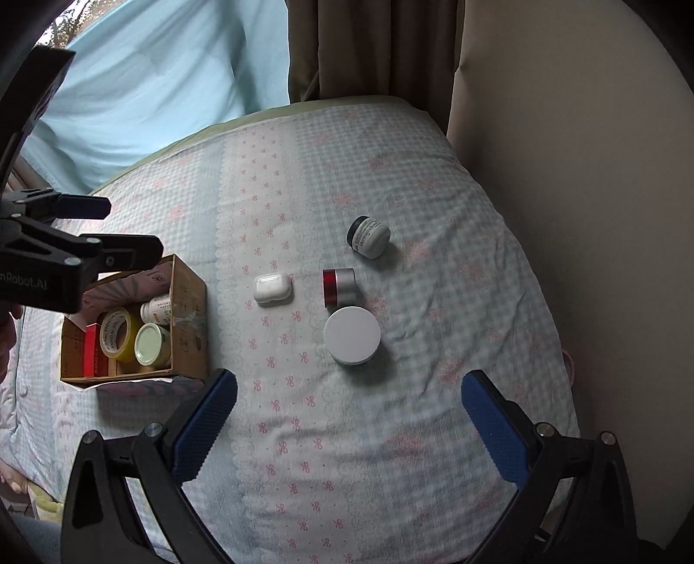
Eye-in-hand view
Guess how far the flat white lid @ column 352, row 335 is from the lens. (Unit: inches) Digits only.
12.4
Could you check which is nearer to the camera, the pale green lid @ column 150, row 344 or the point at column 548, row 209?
pale green lid @ column 150, row 344
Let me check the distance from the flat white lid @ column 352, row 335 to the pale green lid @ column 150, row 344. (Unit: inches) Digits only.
12.4
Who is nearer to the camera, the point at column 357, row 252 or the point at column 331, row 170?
point at column 357, row 252
